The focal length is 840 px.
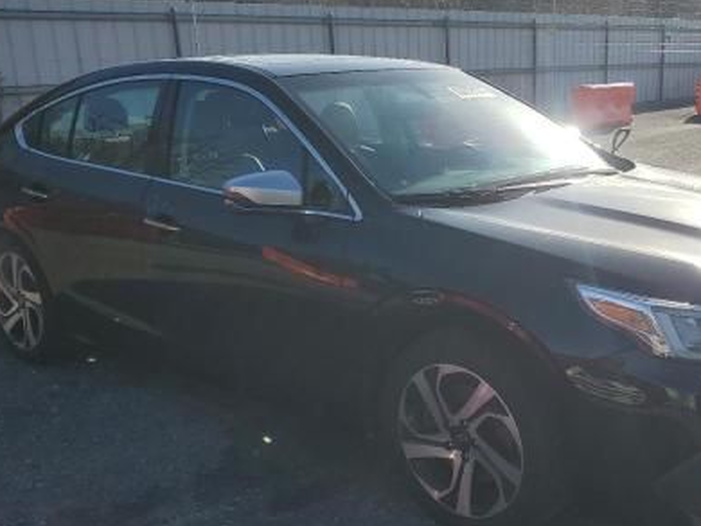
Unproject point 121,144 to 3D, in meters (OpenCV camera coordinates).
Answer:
(-1.07, -0.55, 4.11)

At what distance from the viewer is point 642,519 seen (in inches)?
94.4

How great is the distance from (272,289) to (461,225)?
829 millimetres

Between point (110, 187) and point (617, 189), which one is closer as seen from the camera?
point (617, 189)

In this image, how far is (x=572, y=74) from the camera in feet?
76.1

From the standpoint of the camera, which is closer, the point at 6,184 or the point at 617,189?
the point at 617,189

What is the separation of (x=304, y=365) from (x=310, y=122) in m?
0.93

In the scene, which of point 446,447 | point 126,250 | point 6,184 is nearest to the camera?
point 446,447

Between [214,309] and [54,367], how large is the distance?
5.37ft

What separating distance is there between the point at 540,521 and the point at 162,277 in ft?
6.44

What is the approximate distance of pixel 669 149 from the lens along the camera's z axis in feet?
45.2

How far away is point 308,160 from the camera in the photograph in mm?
3247

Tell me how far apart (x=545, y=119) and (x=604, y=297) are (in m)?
1.91

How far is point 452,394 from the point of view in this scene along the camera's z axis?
2.78 metres

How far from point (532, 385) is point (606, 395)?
0.78 feet

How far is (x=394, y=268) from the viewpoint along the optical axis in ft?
9.36

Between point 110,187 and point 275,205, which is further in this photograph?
point 110,187

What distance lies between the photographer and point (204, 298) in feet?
11.7

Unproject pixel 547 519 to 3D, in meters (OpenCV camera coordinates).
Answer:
(0.64, 0.83, 2.64)

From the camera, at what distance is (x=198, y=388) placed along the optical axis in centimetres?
434

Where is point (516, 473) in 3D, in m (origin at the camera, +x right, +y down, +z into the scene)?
(0.53, 0.67, 2.62)

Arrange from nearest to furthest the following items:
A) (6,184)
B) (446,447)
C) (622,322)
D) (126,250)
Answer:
(622,322)
(446,447)
(126,250)
(6,184)

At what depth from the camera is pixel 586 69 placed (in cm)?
2357
